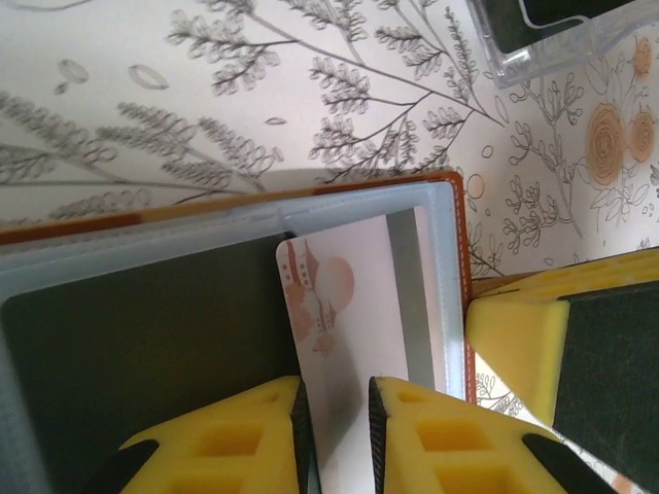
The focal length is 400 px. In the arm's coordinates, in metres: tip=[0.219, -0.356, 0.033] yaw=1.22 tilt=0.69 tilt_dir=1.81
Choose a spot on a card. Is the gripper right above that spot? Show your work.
Card: pixel (355, 278)
Going straight down, the gripper lands at: (334, 390)
Error right in the image ~ 0.007 m
Error up in the image ~ 0.027 m
Image right, in the arm's axes = (cos(yaw), sin(yaw)) = (cos(1.22), sin(1.22)) = (0.344, 0.939)
Image up, in the arm's axes = (-sin(yaw), cos(yaw)) = (-0.939, 0.344)
Move = error right * image right + error up * image up = 0.007 * (0.344, 0.939) + 0.027 * (-0.939, 0.344) = (-0.023, 0.016) m
Goal = tip + move = (0.219, -0.356) + (-0.023, 0.016) = (0.196, -0.340) m
Distance to move = sqrt((-0.023)**2 + 0.016**2) = 0.028 m
Lined up (within 0.02 m)? 0.028 >= 0.02, so no
